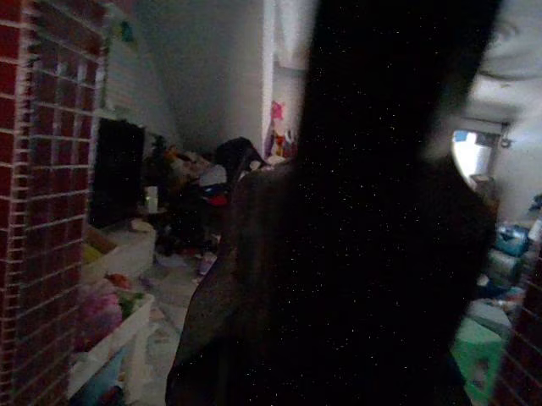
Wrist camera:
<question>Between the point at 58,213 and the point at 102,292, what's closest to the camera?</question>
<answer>the point at 58,213</answer>
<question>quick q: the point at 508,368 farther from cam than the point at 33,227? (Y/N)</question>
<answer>Y</answer>
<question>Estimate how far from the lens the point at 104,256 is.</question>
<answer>104.4 centimetres</answer>
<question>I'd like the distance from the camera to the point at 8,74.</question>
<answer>45.1 centimetres</answer>
